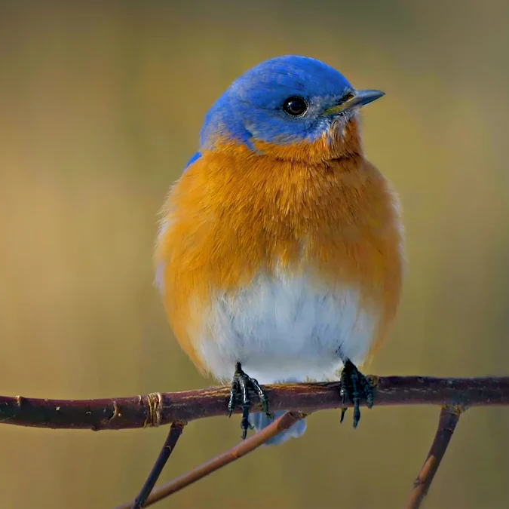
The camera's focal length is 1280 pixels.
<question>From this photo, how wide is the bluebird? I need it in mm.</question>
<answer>66 mm</answer>
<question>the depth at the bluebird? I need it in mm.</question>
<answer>339 mm</answer>
